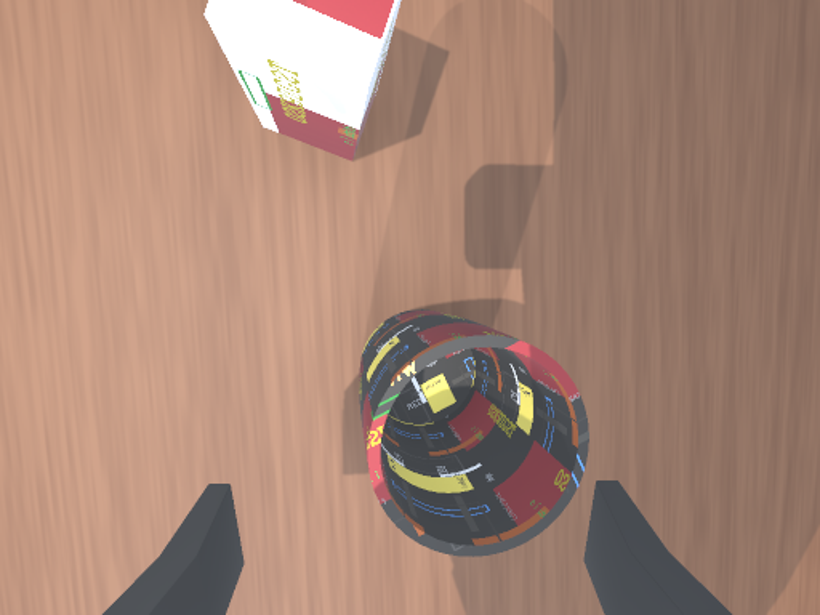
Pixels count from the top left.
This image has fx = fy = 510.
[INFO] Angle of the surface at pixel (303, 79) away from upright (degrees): 0 degrees
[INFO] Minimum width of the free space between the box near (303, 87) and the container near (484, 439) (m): 0.084 metres
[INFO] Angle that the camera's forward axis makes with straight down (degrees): 10 degrees
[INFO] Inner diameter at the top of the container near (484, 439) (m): 0.070 metres
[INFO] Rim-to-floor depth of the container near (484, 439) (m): 0.118 metres
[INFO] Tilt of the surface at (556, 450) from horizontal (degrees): 90 degrees
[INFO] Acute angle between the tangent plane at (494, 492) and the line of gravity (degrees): 1 degree
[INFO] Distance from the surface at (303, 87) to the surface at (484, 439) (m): 0.175 metres
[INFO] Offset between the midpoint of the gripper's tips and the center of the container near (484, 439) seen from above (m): 0.033 metres
